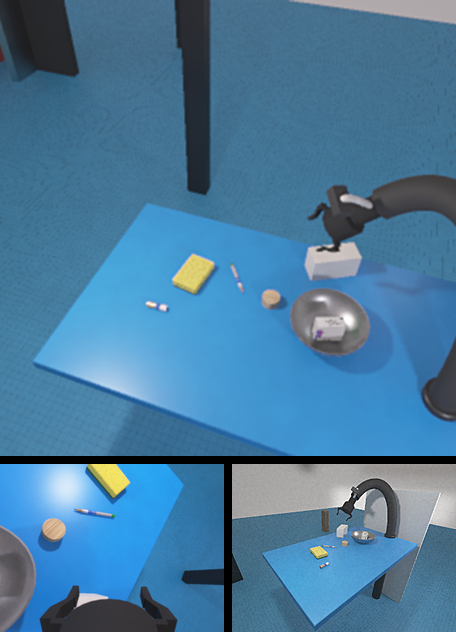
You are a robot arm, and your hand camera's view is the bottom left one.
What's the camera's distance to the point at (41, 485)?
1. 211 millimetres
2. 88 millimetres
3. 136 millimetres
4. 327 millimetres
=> 4
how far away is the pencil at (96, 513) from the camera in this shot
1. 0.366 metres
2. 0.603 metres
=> 1
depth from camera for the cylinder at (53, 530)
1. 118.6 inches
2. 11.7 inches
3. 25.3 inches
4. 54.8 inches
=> 2
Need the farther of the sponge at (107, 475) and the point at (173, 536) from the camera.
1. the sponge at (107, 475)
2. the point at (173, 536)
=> 2
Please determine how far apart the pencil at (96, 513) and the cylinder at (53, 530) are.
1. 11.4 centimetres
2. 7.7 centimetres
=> 1
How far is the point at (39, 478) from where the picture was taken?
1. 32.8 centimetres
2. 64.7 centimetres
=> 1
